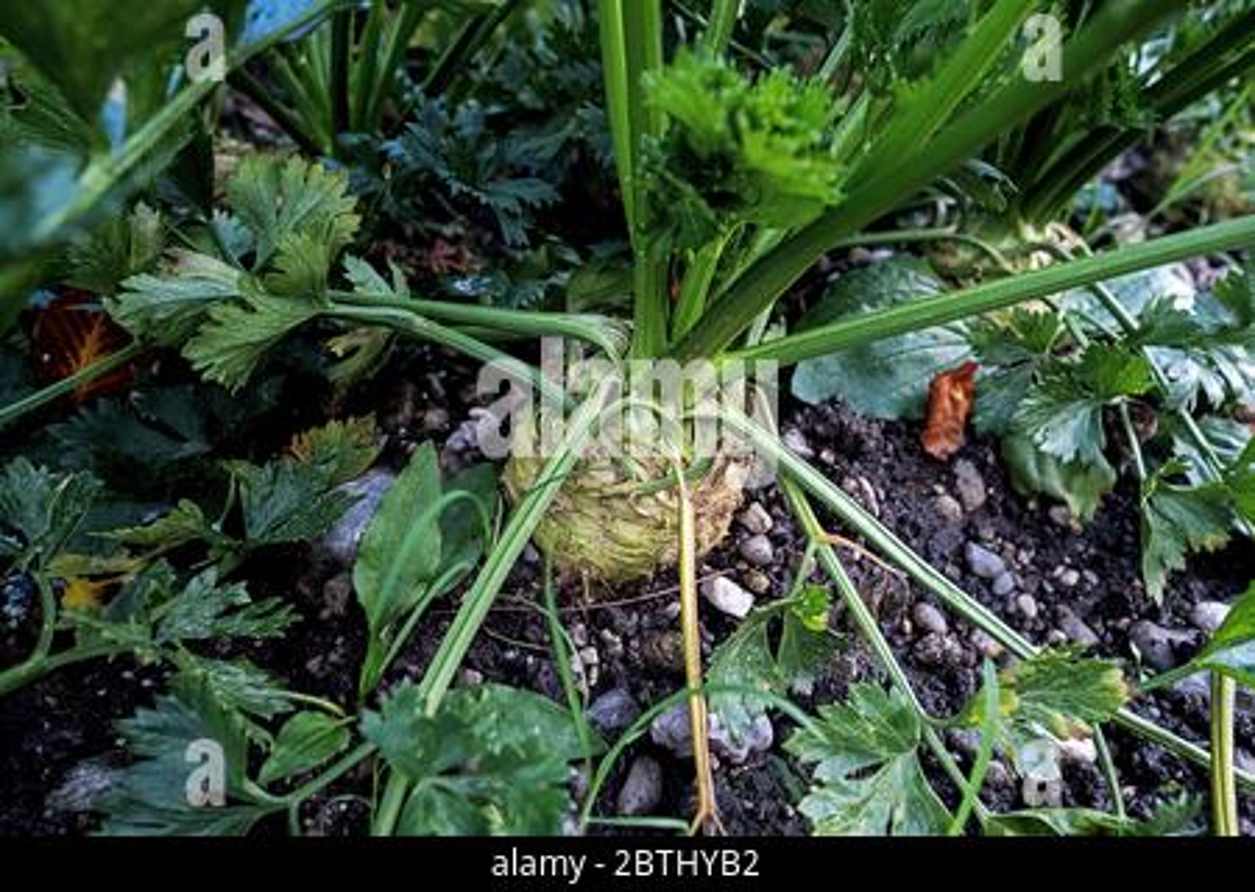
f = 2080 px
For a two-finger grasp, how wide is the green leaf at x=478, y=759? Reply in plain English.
Close to 51mm.
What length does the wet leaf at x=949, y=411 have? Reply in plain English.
Somewhere around 46mm.
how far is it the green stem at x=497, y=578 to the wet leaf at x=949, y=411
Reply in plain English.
About 286mm.
